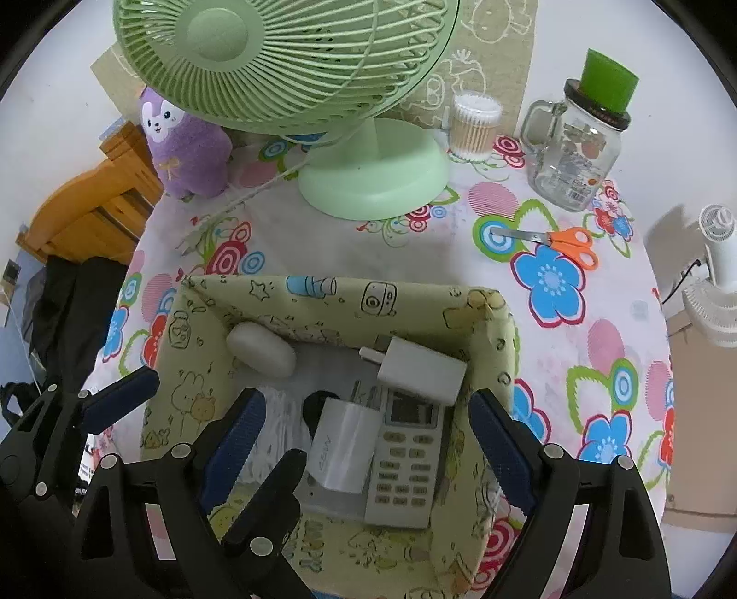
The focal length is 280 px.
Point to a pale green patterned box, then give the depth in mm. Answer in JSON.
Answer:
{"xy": [184, 368], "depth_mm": 156}

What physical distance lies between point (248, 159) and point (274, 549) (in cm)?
43.5

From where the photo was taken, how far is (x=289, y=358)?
193mm

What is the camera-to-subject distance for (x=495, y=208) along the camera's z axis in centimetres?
26.1

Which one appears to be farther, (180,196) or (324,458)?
(180,196)

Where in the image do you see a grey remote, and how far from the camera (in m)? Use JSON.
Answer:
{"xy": [406, 460], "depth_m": 0.168}

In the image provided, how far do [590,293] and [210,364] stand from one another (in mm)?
341

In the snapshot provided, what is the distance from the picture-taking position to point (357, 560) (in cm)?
10.9

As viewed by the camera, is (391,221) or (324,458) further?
(391,221)

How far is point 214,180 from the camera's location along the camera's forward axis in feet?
1.01

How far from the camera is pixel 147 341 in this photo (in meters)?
0.26

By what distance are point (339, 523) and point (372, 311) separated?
14.6cm

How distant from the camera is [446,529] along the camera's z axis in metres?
0.12

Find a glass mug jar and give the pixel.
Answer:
[580,147]

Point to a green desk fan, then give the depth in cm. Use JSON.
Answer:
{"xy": [368, 180], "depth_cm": 26.6}

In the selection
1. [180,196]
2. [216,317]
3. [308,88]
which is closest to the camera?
[308,88]

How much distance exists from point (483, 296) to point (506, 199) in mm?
206

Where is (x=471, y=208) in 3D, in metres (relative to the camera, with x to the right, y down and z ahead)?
(0.108, -0.109, 0.263)

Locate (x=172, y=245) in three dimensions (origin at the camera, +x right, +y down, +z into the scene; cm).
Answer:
(-25.8, -9.3, 30.5)

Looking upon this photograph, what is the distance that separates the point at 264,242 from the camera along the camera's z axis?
0.28 meters

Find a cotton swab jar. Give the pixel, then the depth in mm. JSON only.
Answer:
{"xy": [474, 126], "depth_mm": 242}

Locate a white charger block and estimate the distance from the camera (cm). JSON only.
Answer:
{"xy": [422, 368], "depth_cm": 15.1}

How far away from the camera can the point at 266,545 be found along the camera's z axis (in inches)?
2.41
